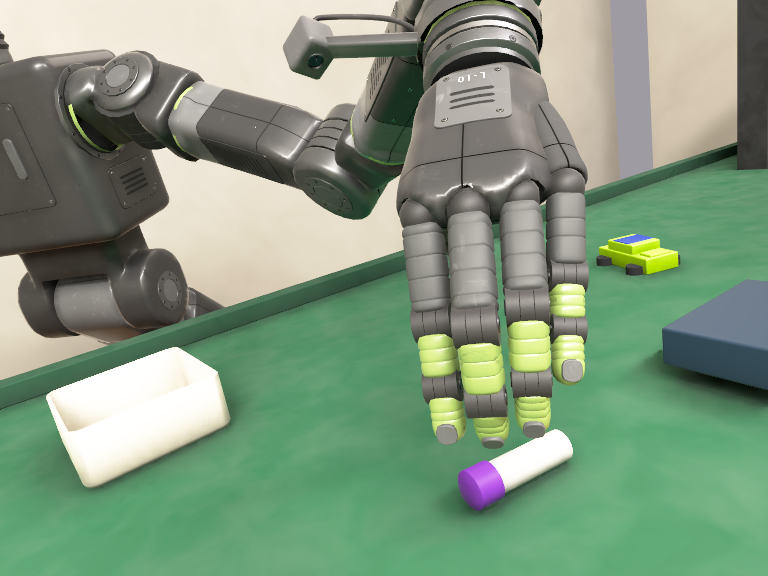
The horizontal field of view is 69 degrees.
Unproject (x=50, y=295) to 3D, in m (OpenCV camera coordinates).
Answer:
(-0.541, 0.012, 0.902)

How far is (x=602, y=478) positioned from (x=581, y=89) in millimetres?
2881

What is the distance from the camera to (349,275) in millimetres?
842

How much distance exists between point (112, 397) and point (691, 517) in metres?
0.48

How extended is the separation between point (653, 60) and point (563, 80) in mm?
405

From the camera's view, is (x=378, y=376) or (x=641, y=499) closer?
(x=641, y=499)

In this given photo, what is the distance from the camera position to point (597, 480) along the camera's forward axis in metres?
0.33

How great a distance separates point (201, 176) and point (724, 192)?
150.2 cm

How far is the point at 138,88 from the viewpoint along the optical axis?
0.68 metres

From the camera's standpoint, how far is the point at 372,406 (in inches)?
18.59

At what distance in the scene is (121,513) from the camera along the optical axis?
0.39 metres

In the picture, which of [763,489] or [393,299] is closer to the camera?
[763,489]

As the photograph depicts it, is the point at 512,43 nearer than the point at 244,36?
Yes

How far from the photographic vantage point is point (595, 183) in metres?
3.00

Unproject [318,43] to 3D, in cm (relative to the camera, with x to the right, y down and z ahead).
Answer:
(-3.8, -14.1, 32.0)

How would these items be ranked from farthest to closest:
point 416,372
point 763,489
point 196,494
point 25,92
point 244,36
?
point 244,36, point 25,92, point 416,372, point 196,494, point 763,489

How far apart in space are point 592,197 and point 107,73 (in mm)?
891

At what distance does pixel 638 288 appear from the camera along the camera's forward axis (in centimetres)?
63.1

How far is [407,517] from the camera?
33.1 centimetres

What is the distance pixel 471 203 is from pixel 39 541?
14.49 inches

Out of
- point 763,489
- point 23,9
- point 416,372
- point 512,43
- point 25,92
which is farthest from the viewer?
point 23,9

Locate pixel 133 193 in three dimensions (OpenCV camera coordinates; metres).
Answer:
(-0.366, -0.138, 0.814)

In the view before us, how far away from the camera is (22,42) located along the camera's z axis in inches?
60.71
